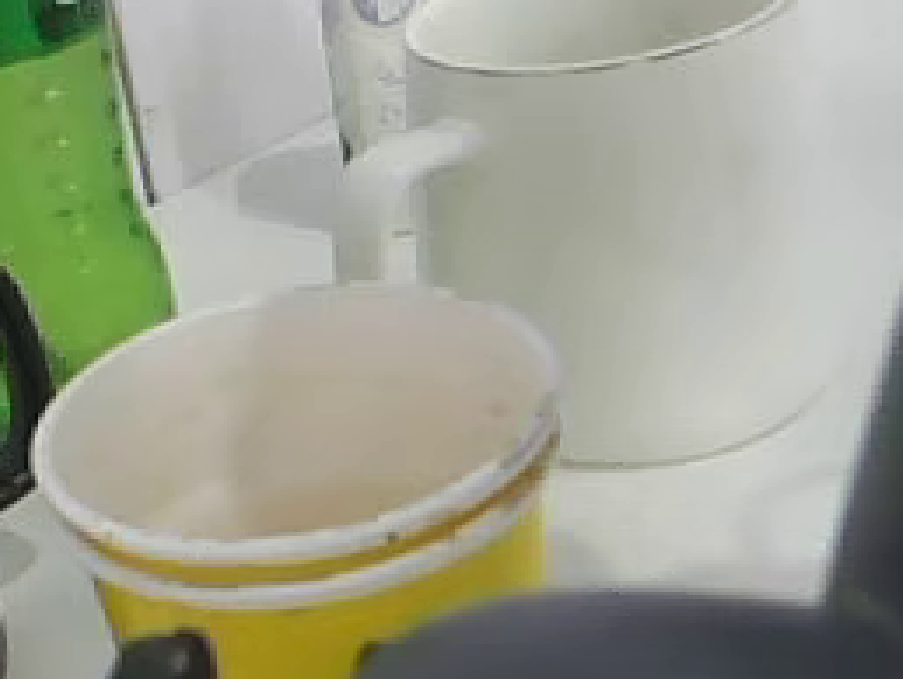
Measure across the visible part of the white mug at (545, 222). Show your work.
True size ≈ 10.3 cm
Edges: (336, 250), (819, 187)
Size in the image = sqrt((819 - 336)^2 + (250 - 187)^2) = 487 px
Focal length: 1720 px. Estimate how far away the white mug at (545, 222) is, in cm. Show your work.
Distance = focal length * true size / size in the image = 1720 * 10.3 / 487 = 36.4 cm
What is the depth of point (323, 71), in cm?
61.0
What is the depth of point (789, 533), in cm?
32.8
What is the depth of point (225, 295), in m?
0.480
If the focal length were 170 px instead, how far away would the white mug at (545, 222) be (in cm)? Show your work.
Distance = focal length * true size / size in the image = 170 * 10.3 / 487 = 3.6 cm
